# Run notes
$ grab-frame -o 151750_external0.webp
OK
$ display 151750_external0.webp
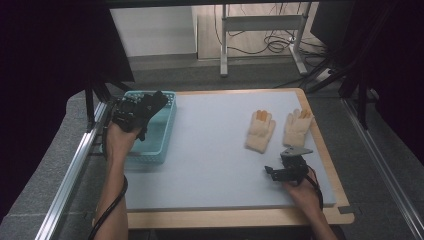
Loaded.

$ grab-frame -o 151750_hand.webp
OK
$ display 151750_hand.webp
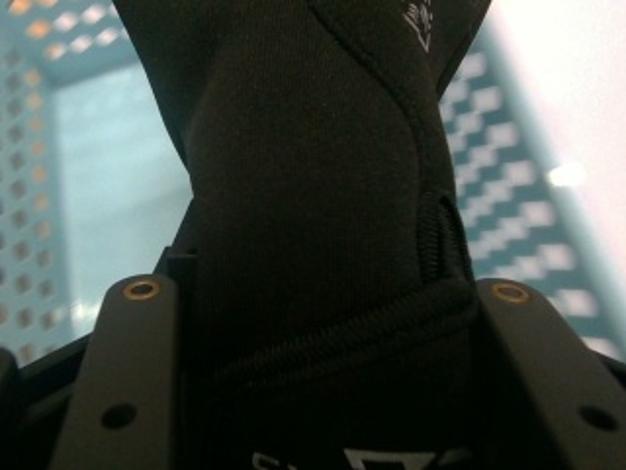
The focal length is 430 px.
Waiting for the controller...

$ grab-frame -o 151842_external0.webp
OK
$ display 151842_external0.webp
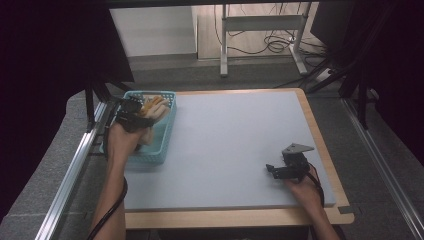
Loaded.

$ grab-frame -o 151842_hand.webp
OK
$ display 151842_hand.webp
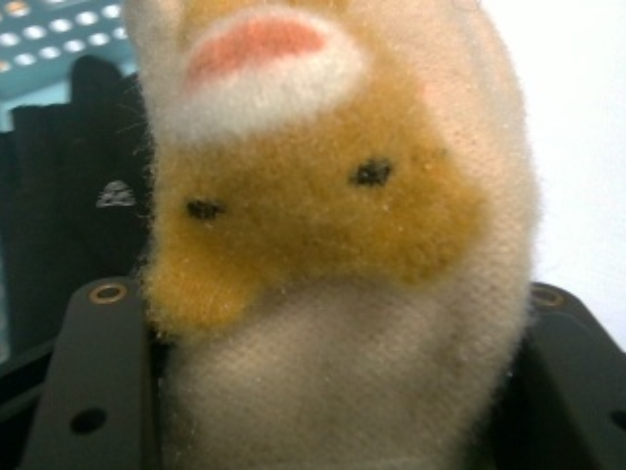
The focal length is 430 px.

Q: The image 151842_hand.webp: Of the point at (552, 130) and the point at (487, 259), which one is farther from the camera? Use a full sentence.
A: Between the point at (487, 259) and the point at (552, 130), the greater distance from the camera belongs to the point at (552, 130).
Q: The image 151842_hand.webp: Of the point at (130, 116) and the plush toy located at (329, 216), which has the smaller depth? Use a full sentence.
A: In the comparison between the point at (130, 116) and the plush toy located at (329, 216), the closer to the camera is the plush toy located at (329, 216).
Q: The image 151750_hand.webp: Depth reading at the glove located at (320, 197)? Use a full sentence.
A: The glove located at (320, 197) has a depth from the camera of 2.8 in.
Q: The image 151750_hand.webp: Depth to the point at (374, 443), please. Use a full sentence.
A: The estimated depth of the point at (374, 443) from the camera is 2.7 in.
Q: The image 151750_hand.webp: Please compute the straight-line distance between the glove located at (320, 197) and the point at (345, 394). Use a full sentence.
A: The Euclidean distance from the glove located at (320, 197) to the point at (345, 394) measures 1.2 in.
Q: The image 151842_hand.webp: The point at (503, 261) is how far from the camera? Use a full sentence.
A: The estimated depth of the point at (503, 261) from the camera is 2.6 in.
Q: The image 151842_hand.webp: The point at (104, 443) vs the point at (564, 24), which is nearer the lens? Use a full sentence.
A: In the depth comparison of the point at (104, 443) and the point at (564, 24), the closer one is the point at (104, 443).
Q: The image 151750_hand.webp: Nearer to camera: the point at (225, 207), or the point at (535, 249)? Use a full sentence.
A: Of the two, the point at (225, 207) and the point at (535, 249), the one nearest the camera is the point at (225, 207).
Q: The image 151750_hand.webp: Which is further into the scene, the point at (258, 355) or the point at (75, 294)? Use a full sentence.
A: Of the point at (258, 355) and the point at (75, 294), the one with the larger depth is the point at (75, 294).
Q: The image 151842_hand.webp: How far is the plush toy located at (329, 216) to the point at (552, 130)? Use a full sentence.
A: The Euclidean distance from the plush toy located at (329, 216) to the point at (552, 130) measures 9.9 in.
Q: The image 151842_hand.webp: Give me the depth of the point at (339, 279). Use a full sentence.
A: The camera is separated from the point at (339, 279) by 2.6 in.
